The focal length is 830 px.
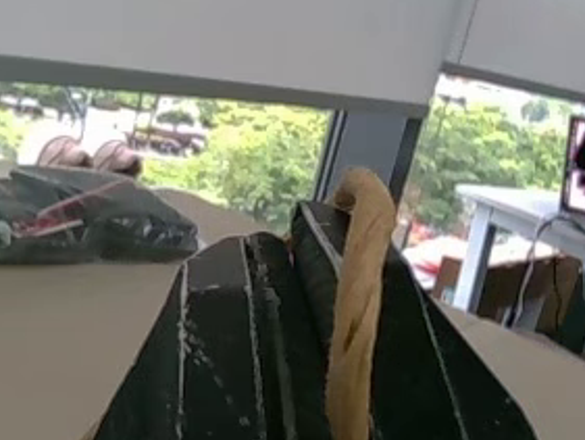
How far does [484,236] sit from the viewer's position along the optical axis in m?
1.536

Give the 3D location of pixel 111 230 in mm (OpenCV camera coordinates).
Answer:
(-147, 8, 660)

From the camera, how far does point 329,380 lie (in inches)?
2.54

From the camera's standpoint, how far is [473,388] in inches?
2.64

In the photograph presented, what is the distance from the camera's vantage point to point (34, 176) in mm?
669

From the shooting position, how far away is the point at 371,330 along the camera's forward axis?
0.066 meters

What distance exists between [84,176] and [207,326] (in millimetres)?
667

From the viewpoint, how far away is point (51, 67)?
3.094 feet

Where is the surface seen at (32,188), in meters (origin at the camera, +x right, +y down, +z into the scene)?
(-0.209, -0.025, 0.646)

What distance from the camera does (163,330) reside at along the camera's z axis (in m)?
0.070

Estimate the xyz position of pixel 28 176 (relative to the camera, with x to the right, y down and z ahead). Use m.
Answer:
(-0.219, -0.036, 0.665)

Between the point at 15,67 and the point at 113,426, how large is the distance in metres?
0.915

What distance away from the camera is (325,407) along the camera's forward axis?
0.210 feet

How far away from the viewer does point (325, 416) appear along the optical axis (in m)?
0.064
